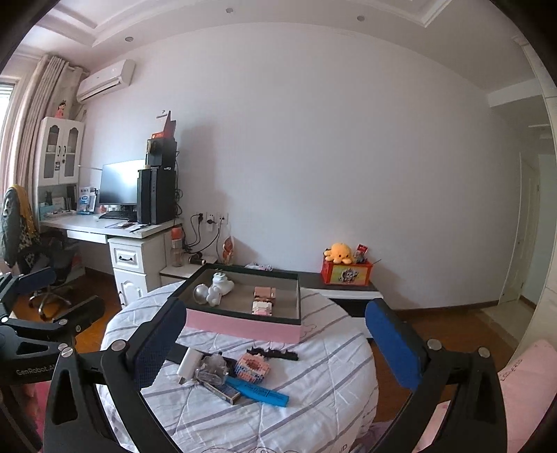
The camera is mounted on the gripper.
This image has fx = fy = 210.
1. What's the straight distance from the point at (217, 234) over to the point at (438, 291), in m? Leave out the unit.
2.057
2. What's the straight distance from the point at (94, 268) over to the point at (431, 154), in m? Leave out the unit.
3.441
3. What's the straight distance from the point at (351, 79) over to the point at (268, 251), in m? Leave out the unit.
1.496
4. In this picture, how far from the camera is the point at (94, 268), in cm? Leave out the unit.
172.4
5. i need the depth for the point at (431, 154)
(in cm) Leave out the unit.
132.3
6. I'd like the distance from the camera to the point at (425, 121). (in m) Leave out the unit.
1.266
